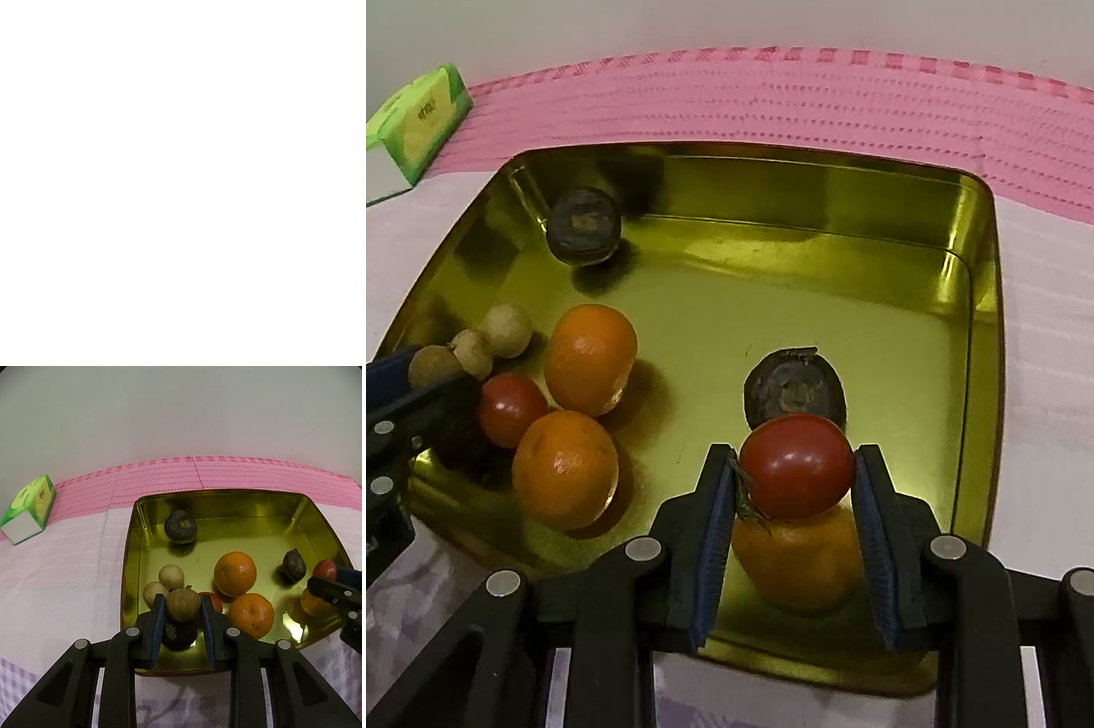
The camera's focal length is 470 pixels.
point (391, 312) vs the red tomato located at (796, 466) depth delta (mm): 150
range the red tomato located at (796, 466) to the small orange located at (796, 565) (mm): 35
closer one (the small orange located at (796, 565), point (1040, 457)): small orange located at (796, 565)
